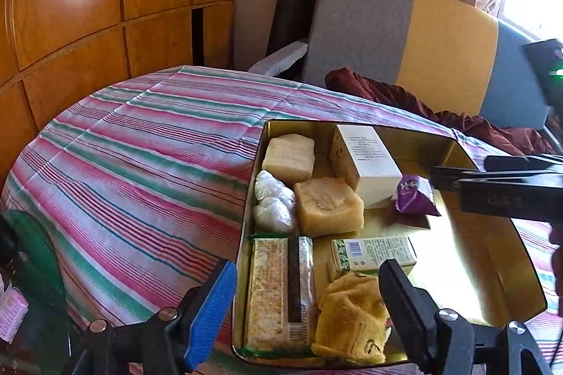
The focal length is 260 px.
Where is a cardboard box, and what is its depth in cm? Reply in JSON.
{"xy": [360, 158], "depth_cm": 26.6}
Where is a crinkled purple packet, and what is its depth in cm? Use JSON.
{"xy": [414, 190], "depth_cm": 27.1}
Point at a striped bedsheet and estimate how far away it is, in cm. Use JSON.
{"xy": [136, 179], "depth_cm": 28.3}
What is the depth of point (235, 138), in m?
0.361
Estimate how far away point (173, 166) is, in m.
0.308
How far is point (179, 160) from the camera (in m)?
0.318
